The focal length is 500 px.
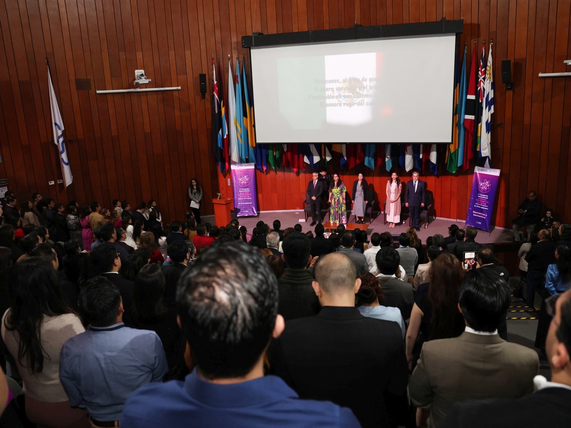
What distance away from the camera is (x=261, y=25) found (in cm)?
1037

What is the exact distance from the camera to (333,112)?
396 inches

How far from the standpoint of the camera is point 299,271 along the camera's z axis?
125 inches

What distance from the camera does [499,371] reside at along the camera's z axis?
199 cm

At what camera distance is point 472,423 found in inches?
43.6

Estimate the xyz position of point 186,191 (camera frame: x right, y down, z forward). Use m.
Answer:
(-2.21, -0.51, 11.13)

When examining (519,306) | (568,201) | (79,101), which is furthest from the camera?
(79,101)

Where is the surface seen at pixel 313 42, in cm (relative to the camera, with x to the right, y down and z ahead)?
(54, -337, 973)

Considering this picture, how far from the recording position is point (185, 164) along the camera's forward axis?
1098 centimetres

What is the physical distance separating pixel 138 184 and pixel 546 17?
27.8 feet

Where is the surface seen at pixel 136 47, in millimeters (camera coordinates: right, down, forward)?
(-3060, -3427, 10259)

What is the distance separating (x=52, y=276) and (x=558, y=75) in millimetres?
8592

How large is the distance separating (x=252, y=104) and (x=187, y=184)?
2293mm

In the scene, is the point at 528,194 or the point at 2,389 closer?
the point at 2,389

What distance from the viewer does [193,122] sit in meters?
10.8

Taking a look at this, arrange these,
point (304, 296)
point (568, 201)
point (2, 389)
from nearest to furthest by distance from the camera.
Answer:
point (2, 389), point (304, 296), point (568, 201)

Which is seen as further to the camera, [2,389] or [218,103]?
[218,103]

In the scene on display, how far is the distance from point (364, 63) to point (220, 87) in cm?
313

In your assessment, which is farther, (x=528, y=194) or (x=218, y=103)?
(x=218, y=103)

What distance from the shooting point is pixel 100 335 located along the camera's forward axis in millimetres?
2353

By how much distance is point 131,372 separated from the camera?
2.35 metres

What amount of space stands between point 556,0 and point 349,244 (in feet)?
19.7

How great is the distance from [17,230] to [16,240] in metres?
0.23
